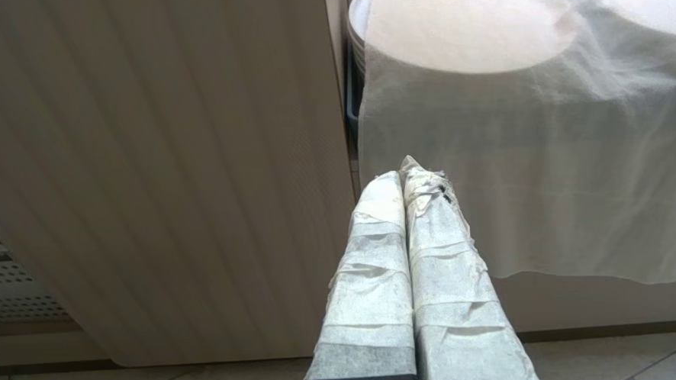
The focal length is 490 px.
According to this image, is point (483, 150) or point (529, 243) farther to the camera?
point (529, 243)

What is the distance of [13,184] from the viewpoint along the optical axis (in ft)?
1.686

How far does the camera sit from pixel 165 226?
554mm

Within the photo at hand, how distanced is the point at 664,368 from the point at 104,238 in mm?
797

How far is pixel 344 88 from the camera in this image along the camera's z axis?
46.0 centimetres

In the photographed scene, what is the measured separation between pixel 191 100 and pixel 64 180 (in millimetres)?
178

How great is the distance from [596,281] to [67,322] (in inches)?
31.65

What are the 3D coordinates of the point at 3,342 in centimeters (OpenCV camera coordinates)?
(-52.2, 24.0, 77.2)

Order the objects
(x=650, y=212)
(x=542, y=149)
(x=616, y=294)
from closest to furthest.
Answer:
(x=542, y=149) < (x=650, y=212) < (x=616, y=294)

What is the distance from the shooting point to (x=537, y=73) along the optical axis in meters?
0.451

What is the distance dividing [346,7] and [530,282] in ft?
1.375

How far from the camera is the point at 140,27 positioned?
39.4 cm

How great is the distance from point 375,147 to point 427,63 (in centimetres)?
9.4

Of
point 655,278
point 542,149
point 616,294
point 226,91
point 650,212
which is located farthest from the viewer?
point 616,294

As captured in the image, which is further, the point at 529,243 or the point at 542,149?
the point at 529,243

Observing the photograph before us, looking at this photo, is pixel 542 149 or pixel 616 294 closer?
pixel 542 149

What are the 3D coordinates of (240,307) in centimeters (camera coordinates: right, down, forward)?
(-13.0, 16.0, 65.6)

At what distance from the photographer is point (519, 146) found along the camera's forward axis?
1.560ft

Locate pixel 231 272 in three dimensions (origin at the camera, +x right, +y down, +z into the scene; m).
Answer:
(-0.131, 0.103, 0.606)

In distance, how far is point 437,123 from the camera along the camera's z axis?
46.9 cm

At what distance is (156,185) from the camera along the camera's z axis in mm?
513

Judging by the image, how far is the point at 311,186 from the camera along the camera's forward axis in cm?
50.5

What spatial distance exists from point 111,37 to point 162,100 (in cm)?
6.4
